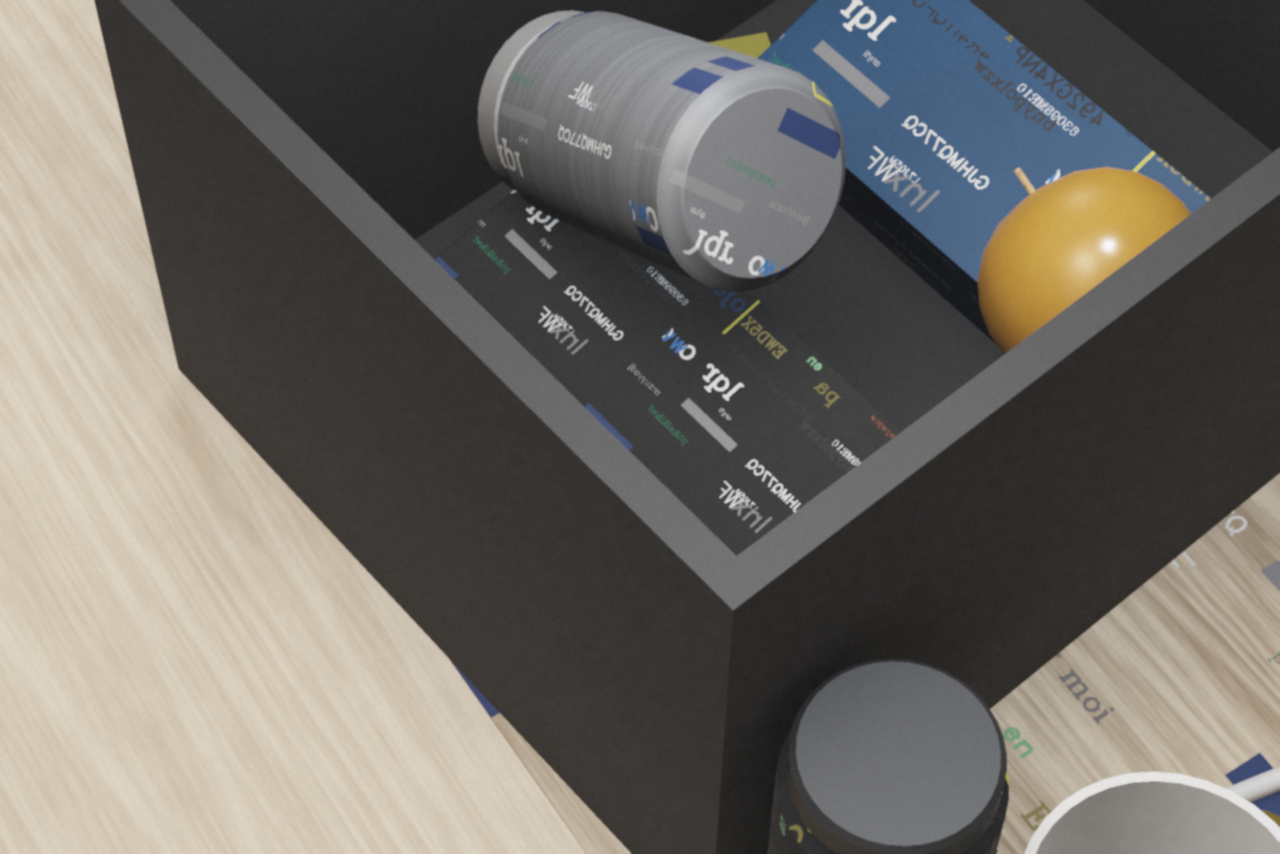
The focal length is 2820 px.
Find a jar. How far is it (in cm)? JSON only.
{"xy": [665, 145], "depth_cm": 86.1}
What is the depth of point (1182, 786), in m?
0.852
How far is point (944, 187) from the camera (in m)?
1.012
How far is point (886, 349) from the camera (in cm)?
106.2
